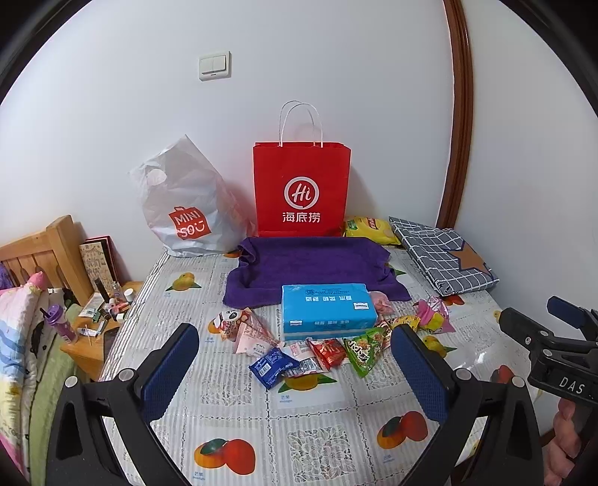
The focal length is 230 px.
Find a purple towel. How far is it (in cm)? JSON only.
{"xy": [271, 264], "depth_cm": 55.2}
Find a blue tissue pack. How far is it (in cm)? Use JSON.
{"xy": [324, 311], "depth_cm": 35.7}
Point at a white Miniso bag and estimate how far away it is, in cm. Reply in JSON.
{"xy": [190, 208], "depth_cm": 48.4}
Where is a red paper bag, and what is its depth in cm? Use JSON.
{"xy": [299, 179], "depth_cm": 52.2}
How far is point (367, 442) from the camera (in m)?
0.223
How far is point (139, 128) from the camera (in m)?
0.483
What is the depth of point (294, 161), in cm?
49.6
